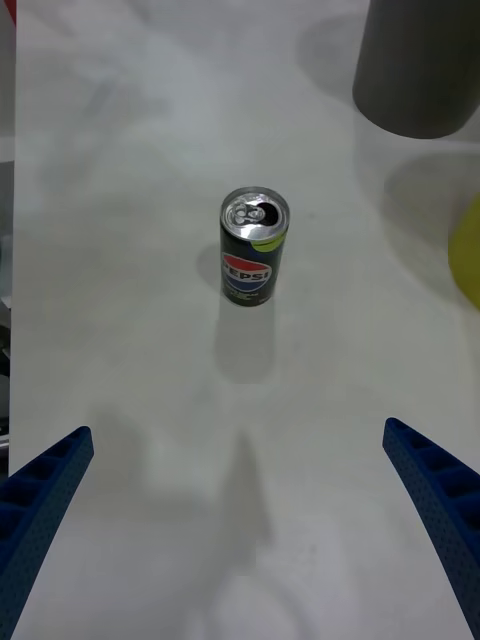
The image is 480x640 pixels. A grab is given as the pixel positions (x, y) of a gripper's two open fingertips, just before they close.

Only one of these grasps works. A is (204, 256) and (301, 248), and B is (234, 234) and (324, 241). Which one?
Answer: A

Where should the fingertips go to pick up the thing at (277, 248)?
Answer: [[206, 233], [296, 243]]

